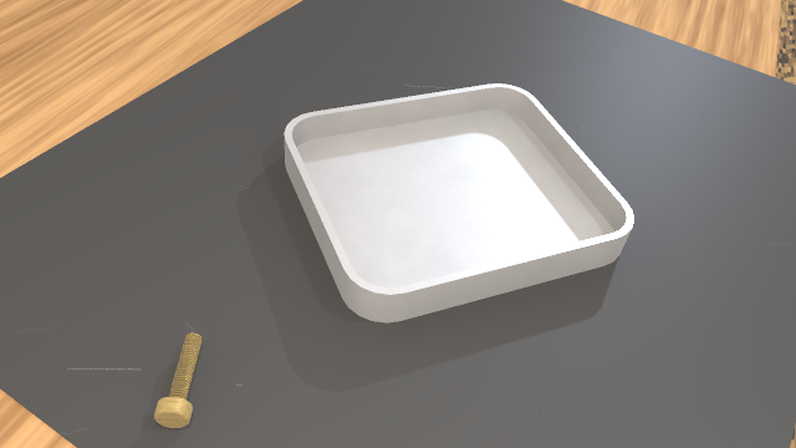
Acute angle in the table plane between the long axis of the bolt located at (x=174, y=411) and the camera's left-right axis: 89°
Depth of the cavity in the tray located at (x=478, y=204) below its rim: 0.018 m
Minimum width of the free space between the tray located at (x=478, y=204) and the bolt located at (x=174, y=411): 0.074 m
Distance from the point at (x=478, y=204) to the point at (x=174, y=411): 0.212 m
